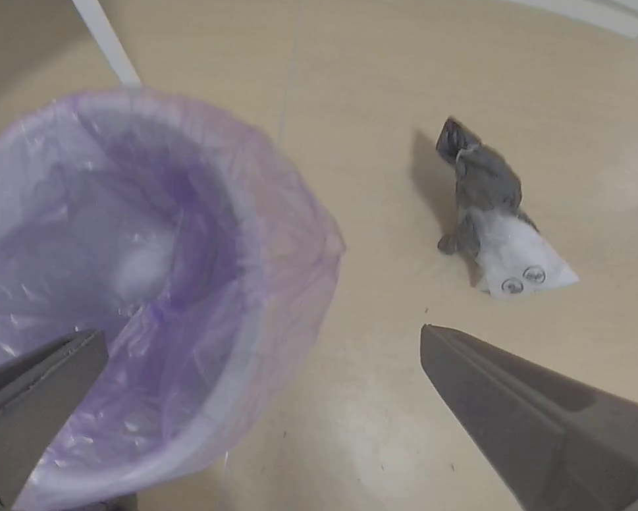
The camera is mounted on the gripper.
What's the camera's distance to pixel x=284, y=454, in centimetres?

Roughly 36.6 cm.

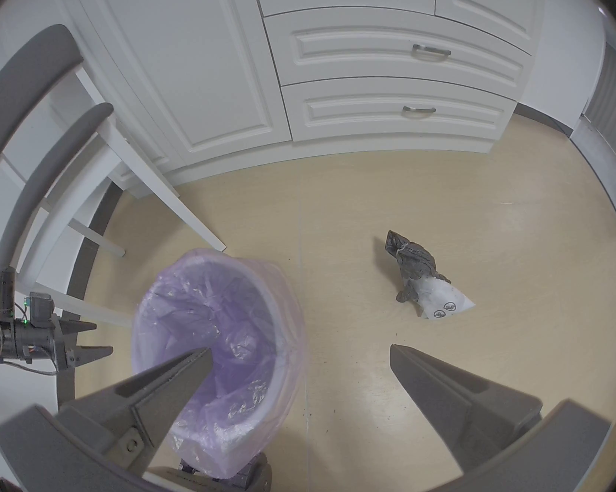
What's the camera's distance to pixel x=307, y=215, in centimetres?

Roughly 54.4 cm.

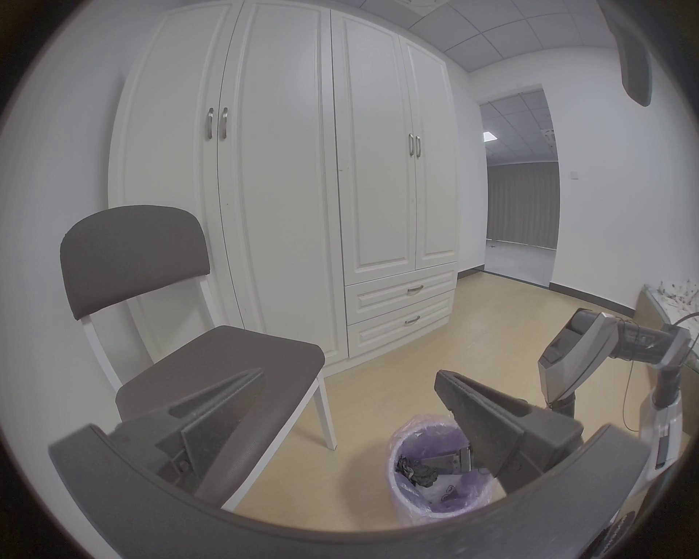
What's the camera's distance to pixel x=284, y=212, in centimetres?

Roughly 58.1 cm.

